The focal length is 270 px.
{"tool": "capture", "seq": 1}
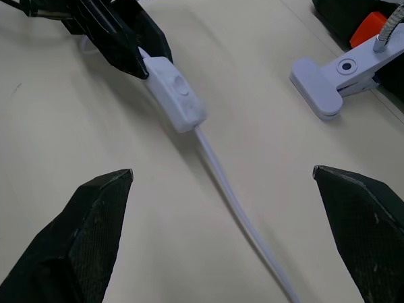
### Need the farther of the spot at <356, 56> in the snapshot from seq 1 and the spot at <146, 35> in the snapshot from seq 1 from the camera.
the spot at <356, 56> in the snapshot from seq 1

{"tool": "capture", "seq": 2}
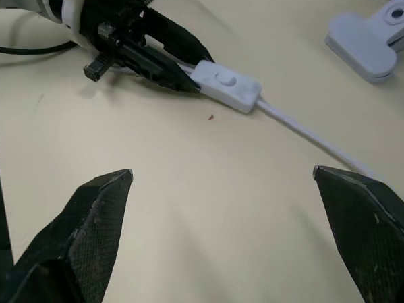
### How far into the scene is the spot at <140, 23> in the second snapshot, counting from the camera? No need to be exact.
0.22 m

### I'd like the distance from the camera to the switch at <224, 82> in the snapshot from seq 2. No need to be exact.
0.21 m

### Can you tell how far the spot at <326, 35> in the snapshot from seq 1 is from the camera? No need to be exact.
0.36 m

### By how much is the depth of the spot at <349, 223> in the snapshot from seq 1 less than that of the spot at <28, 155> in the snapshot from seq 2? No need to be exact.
0.12 m

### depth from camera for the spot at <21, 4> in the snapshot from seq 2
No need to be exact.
0.21 m

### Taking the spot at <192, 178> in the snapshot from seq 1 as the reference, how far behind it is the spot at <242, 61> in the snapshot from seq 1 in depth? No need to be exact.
0.09 m

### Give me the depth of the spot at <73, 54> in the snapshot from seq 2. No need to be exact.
0.25 m

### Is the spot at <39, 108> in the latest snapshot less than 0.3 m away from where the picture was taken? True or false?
true

